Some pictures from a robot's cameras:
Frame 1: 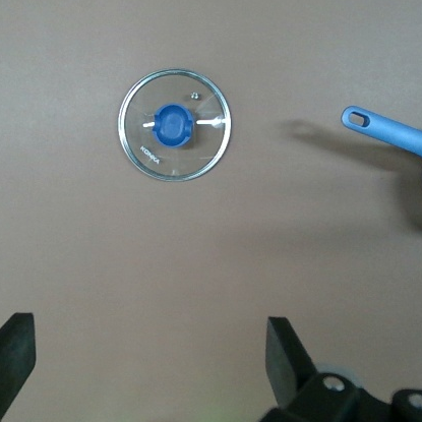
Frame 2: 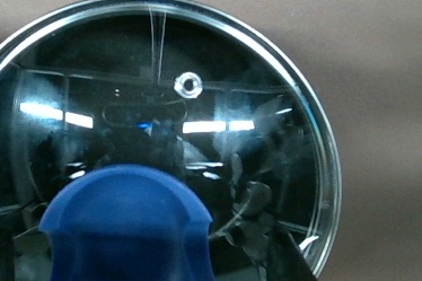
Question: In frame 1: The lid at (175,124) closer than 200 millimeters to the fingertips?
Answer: no

